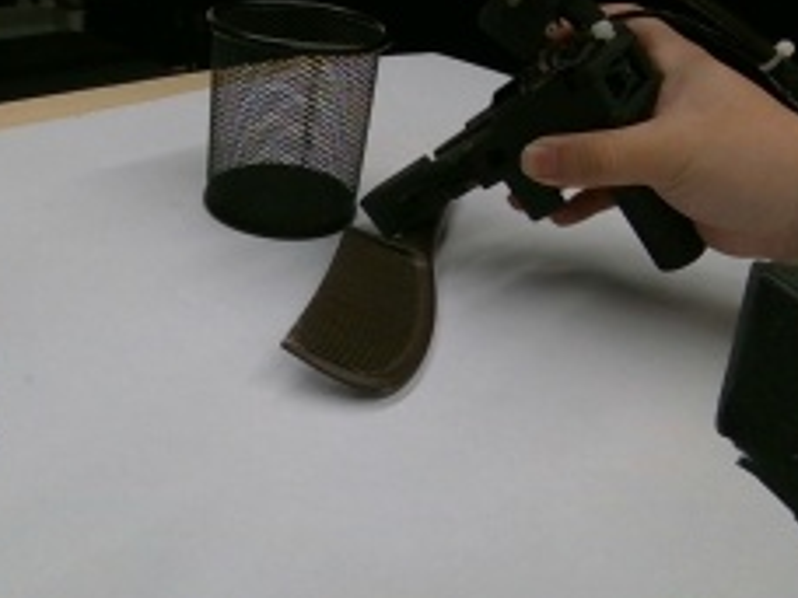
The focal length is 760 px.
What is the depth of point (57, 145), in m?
0.458
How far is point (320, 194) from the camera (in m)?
0.377
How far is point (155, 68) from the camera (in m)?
1.353
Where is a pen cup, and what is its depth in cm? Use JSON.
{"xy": [295, 50], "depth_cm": 33.1}
